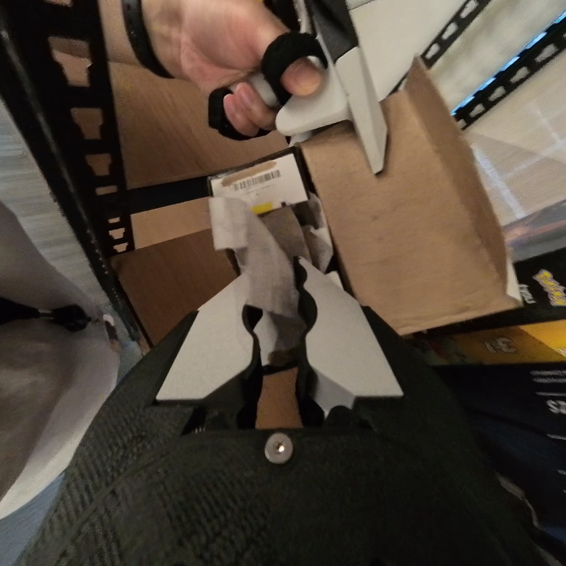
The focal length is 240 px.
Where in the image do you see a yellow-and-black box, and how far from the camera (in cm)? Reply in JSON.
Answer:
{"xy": [490, 346], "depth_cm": 32.0}

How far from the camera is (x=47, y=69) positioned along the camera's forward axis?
9.6 cm

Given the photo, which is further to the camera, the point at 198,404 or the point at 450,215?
the point at 450,215

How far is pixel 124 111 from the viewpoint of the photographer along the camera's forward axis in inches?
12.63

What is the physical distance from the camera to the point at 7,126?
128.1 cm

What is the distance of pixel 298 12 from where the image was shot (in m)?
0.145

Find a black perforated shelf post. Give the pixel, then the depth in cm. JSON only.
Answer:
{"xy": [92, 153], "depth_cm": 14.3}

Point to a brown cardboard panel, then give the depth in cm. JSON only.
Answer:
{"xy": [398, 229], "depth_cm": 13.1}

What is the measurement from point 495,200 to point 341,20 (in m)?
0.514

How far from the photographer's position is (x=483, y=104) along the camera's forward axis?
0.420m

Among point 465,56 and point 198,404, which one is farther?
point 465,56

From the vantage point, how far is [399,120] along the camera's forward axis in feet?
0.451

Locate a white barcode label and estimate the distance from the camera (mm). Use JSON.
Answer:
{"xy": [257, 180], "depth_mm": 146}

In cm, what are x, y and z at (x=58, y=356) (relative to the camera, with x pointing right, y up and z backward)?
(-20.2, -6.6, -21.3)

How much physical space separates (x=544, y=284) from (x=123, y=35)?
440 mm

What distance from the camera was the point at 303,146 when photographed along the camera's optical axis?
0.510 feet

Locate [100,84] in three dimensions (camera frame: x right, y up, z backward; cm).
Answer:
(-9.0, 9.8, -11.7)

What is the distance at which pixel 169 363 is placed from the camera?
0.073 m

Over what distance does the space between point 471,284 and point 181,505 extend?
138 millimetres

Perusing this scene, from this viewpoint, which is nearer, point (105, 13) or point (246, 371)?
point (246, 371)
